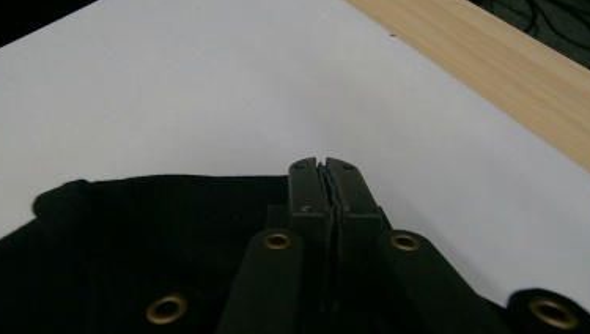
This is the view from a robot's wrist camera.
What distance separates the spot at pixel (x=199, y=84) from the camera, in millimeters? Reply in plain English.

The spot at pixel (x=199, y=84) lies at roughly 243 millimeters from the camera.

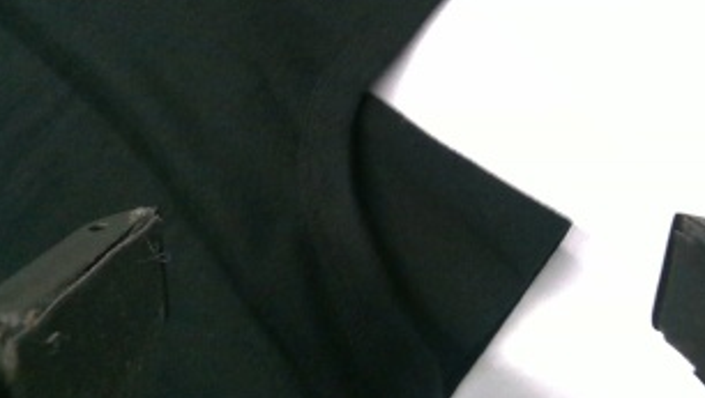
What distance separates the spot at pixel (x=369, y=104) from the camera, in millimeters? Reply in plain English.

The spot at pixel (x=369, y=104) lies at roughly 172 millimeters from the camera.

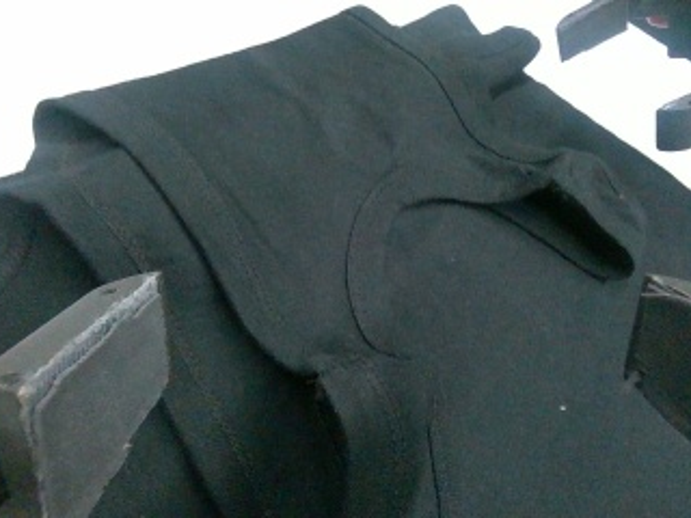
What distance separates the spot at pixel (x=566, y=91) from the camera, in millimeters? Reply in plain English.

The spot at pixel (x=566, y=91) lies at roughly 334 millimeters from the camera.

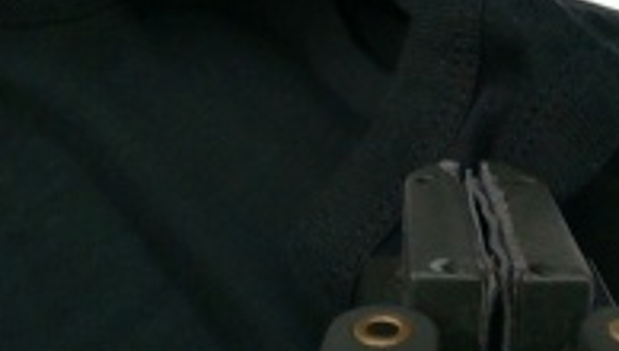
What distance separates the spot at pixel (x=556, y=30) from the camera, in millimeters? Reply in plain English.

The spot at pixel (x=556, y=30) lies at roughly 100 millimeters from the camera.

